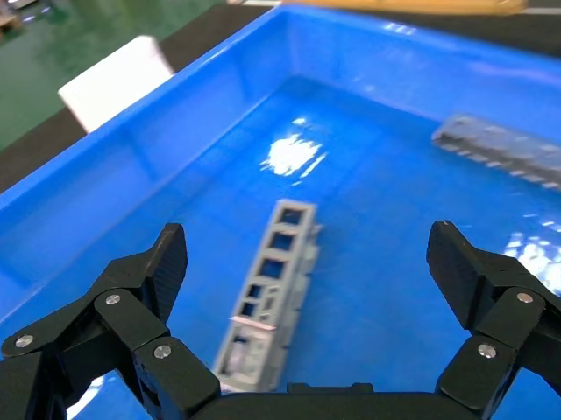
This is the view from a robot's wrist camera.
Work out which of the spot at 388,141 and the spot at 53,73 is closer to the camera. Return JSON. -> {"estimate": "spot at 388,141"}
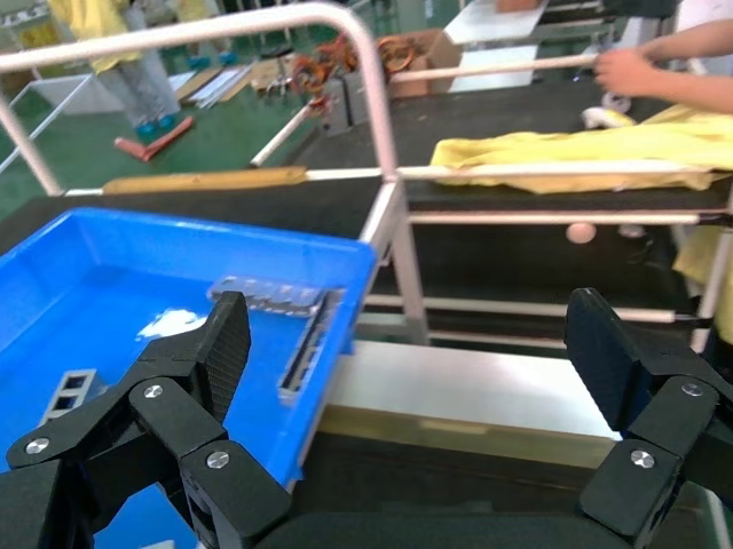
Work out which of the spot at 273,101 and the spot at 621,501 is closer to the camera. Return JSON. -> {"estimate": "spot at 621,501"}
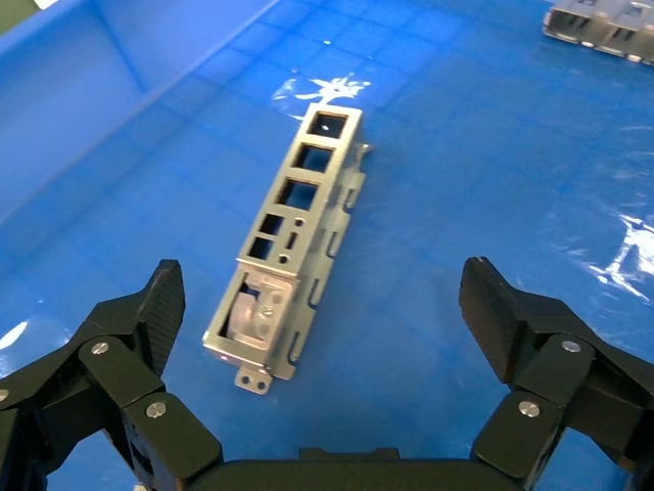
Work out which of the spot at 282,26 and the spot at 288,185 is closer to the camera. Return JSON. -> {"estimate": "spot at 288,185"}
